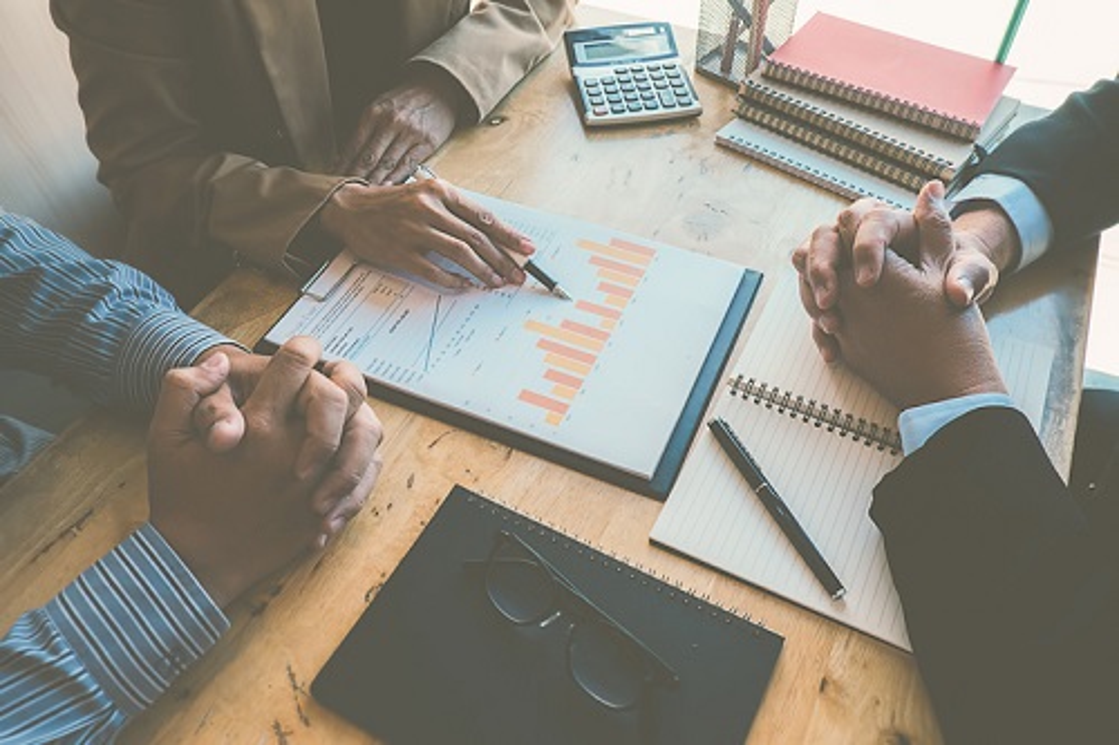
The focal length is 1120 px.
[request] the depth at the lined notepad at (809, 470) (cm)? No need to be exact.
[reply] 65 centimetres
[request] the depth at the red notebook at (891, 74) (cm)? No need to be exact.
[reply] 85 centimetres
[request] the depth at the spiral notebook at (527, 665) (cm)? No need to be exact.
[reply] 58 centimetres
